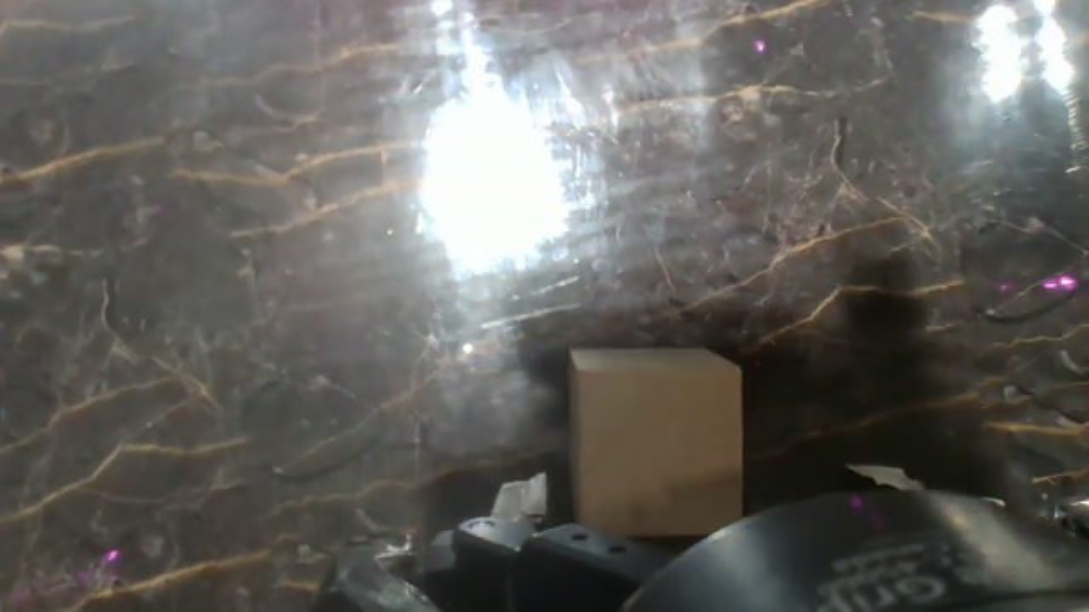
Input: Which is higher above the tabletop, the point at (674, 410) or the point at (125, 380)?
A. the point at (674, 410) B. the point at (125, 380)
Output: A.
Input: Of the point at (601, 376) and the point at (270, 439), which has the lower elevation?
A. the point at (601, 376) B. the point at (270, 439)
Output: B.
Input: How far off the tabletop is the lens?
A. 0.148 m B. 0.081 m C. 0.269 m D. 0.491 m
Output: C.
